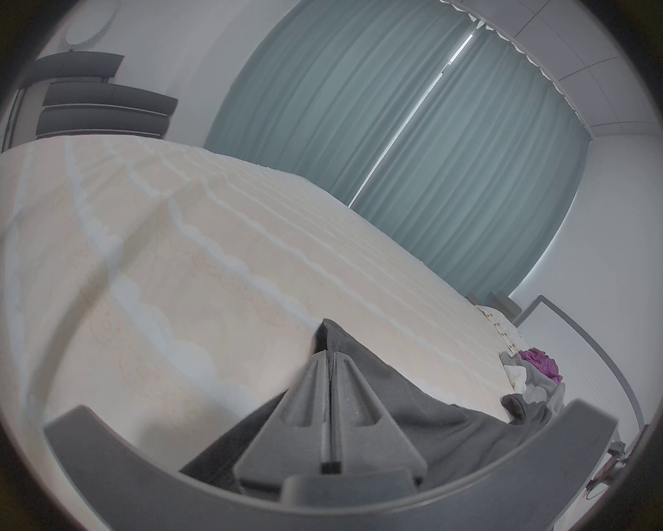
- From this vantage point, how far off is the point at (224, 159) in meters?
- 0.401m
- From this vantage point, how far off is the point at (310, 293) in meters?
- 0.163m
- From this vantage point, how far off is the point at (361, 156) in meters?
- 1.190m
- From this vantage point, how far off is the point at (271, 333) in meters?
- 0.107m
